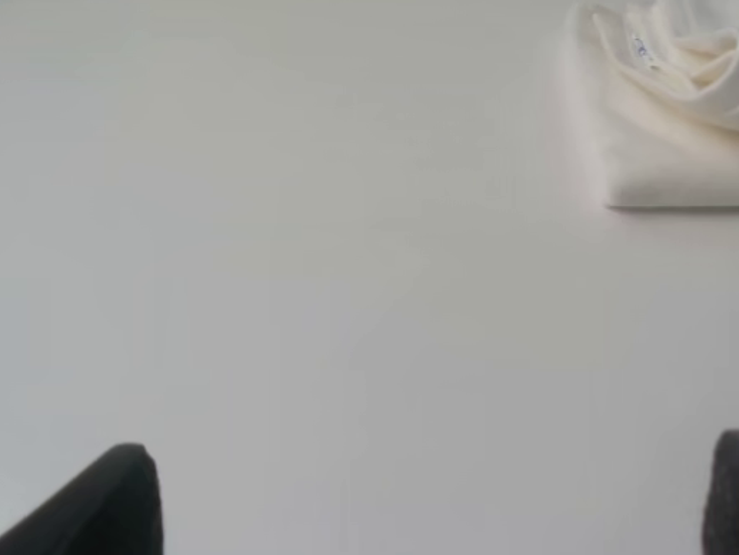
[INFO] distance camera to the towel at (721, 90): 45 cm
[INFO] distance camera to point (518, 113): 54 cm
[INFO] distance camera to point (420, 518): 38 cm
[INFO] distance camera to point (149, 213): 50 cm
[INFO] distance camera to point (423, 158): 52 cm
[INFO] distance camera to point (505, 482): 39 cm
